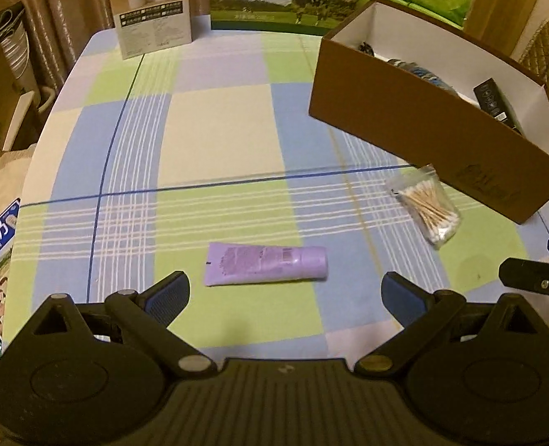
camera-to-surface at column 140, row 157 distance: 34.5 cm
line length the surface at column 405, row 261 to the checked cloth at column 219, row 122: 27.9 cm
measured distance the surface at column 275, row 310 to the surface at column 140, row 157: 23.8 cm
the checked cloth at column 219, row 122 camera range: 37.9 cm
depth of the surface at column 275, row 310: 26.8 cm
the surface at column 504, row 151 z-depth: 26.6 cm
distance between the surface at column 285, row 24 and the surface at column 251, row 166: 34.3 cm
farther-by the surface at column 300, row 20 vs the surface at column 405, row 261: 18.7 cm
